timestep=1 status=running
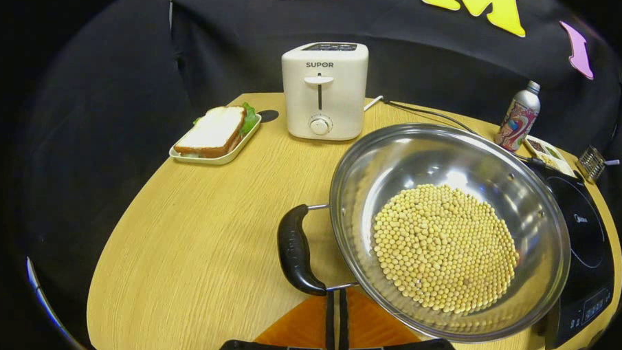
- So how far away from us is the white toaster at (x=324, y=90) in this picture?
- 10.7 in
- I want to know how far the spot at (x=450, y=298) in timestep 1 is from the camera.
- 5.5 in
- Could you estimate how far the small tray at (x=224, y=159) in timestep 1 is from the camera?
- 11.8 in
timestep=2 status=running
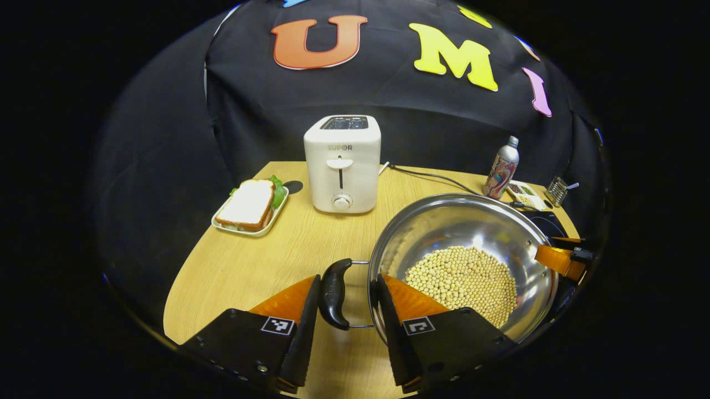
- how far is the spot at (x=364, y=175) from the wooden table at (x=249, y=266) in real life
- 9.2 in
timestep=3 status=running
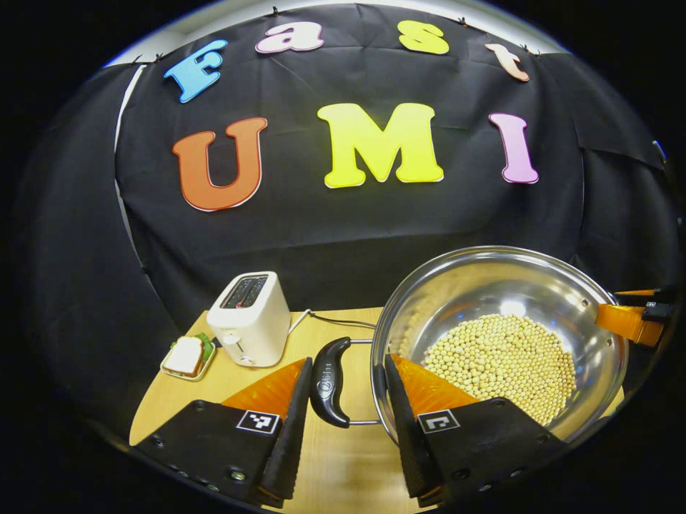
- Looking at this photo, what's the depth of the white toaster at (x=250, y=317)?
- 14.4 in
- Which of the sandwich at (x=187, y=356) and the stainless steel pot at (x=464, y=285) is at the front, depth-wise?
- the stainless steel pot
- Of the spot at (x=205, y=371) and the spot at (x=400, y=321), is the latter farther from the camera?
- no
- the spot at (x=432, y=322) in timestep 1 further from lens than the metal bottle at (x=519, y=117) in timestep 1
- no
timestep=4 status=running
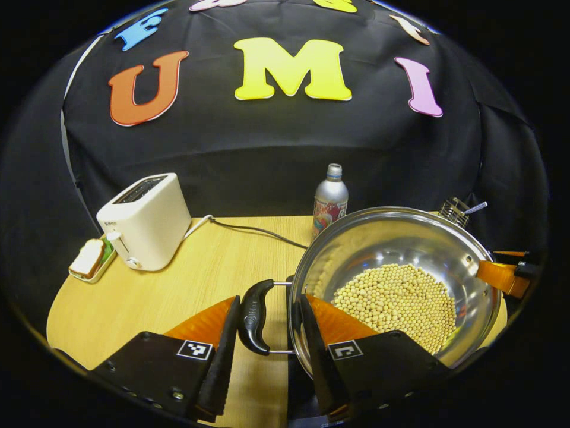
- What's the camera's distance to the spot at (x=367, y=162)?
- 20.9 in
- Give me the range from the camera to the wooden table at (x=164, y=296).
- 9.9 in
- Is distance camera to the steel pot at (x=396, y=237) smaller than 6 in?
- no
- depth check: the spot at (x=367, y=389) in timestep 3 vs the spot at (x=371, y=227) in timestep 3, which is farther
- the spot at (x=371, y=227) in timestep 3
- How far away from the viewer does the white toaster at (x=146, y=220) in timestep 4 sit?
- 10.4 in
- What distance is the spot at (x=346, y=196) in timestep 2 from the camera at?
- 11.1 in
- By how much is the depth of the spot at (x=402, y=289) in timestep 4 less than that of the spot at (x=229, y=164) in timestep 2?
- 12.6 in
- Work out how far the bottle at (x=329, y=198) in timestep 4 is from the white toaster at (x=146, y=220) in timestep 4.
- 12.4 in
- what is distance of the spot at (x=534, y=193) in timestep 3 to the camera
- 22.0 in
